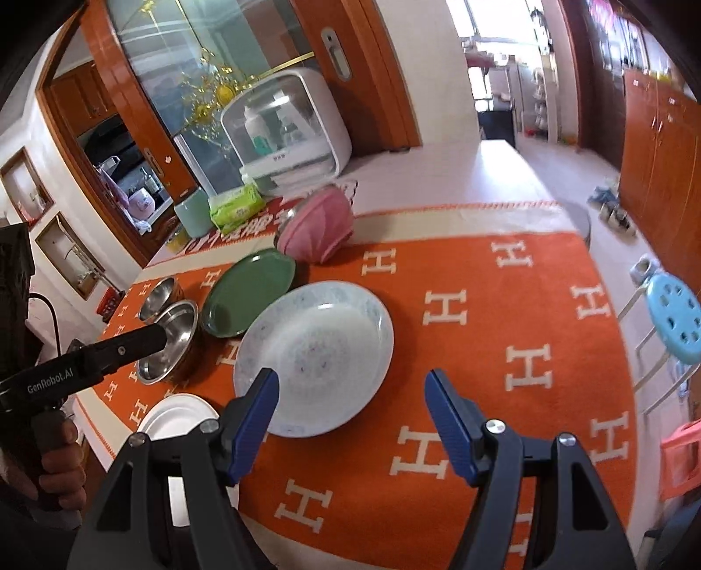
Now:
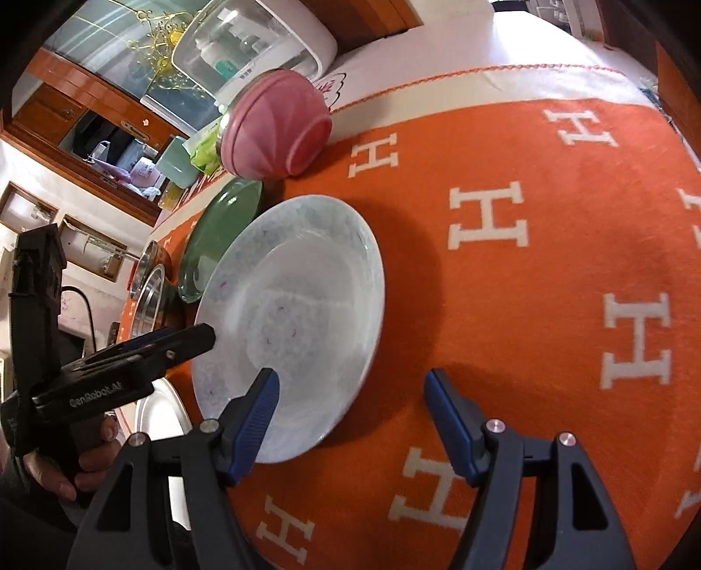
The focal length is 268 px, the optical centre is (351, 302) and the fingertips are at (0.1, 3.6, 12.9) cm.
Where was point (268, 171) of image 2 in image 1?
[309, 258]
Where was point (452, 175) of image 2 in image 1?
[428, 283]
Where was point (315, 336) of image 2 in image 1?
[340, 368]
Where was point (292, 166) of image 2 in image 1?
[324, 258]
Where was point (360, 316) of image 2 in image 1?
[373, 359]
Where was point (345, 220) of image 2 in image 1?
[366, 301]
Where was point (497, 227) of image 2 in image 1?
[450, 314]
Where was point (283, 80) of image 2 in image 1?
[336, 197]
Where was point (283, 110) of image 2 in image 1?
[332, 219]
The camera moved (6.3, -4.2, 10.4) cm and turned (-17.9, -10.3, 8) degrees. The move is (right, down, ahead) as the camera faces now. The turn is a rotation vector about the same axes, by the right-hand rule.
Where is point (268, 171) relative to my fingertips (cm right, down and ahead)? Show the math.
Same point in image 1: (309, 258)
Lens distortion: too large to triangulate
Depth ≈ 21.2 cm
Right of the camera ≈ -7.4 cm
Down from the camera ≈ -11.7 cm
From the fingertips = (right, down, depth) − fingertips = (-7.4, -11.7, 21.2) − (0.1, 3.6, 12.9) = (-7.5, -15.3, 8.3) cm
Between the fingers? no
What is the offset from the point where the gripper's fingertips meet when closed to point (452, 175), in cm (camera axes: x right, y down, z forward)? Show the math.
Same point in image 1: (428, 283)
Lens distortion: too large to triangulate
Depth ≈ 15.4 cm
Right of the camera ≈ 6.7 cm
Down from the camera ≈ -8.3 cm
From the fingertips = (right, down, depth) − fingertips = (6.7, -8.3, 15.4) − (0.1, 3.6, 12.9) = (6.6, -11.9, 2.5) cm
Between the fingers? no
